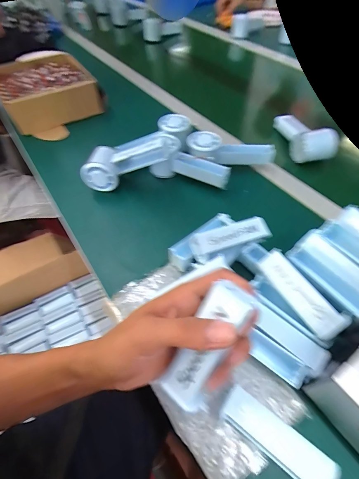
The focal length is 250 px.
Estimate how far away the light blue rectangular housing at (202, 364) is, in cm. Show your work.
Opposite edges: (241, 288), (174, 401)
True size ≈ 10.3 cm
Size in the image = √((241 - 174)² + (401 - 288)²) = 131 px
Distance from the camera = focal length × true size / size in the image = 250 × 10.3 / 131 = 19.7 cm
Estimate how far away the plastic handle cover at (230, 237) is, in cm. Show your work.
Opposite edges: (190, 248), (267, 225)
True size ≈ 10.7 cm
Size in the image = √((267 - 190)² + (248 - 225)²) = 80 px
Distance from the camera = focal length × true size / size in the image = 250 × 10.7 / 80 = 33.4 cm
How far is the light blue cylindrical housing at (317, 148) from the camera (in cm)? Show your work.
Opposite edges: (289, 149), (340, 141)
True size ≈ 9.9 cm
Size in the image = √((340 - 289)² + (149 - 141)²) = 52 px
Distance from the camera = focal length × true size / size in the image = 250 × 9.9 / 52 = 47.6 cm
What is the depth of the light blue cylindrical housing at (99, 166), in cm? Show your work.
Opposite edges: (99, 146), (99, 191)
True size ≈ 8.0 cm
Size in the image = 191 - 146 = 45 px
Distance from the camera = focal length × true size / size in the image = 250 × 8.0 / 45 = 44.4 cm
